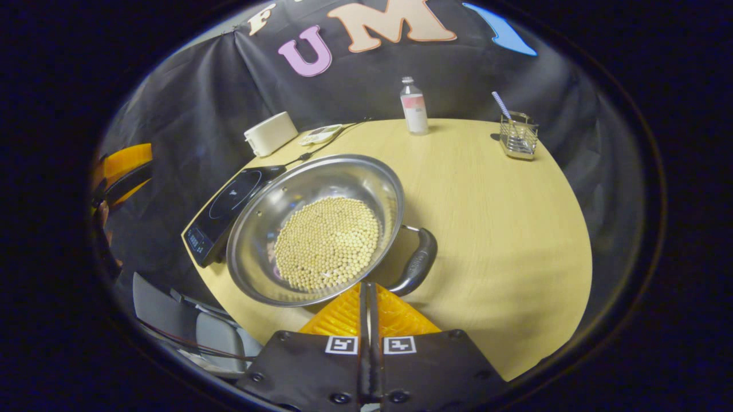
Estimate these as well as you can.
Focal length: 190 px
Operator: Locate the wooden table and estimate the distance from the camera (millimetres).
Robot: (504, 229), 208 millimetres
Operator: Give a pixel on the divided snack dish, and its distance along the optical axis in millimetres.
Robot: No divided snack dish visible
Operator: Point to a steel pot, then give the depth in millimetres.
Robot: (315, 229), 293 millimetres
